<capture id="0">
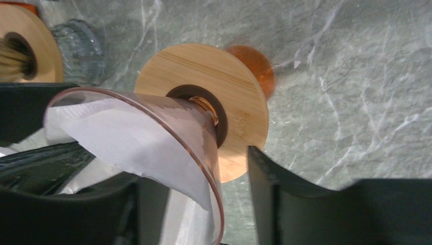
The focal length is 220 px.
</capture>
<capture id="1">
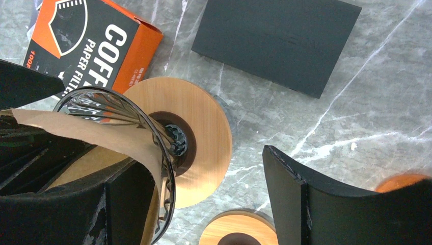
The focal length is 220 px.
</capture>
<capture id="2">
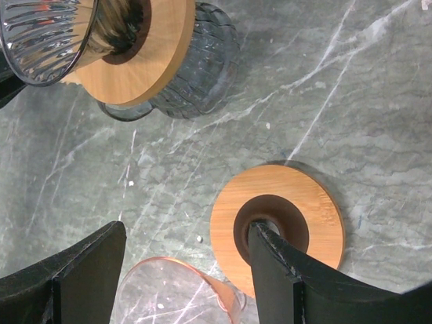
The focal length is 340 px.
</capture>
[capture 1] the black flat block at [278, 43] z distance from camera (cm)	24.2
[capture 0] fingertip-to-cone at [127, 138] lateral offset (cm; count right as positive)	-3.4
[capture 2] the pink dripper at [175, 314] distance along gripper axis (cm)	4.9
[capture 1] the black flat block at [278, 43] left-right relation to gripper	right
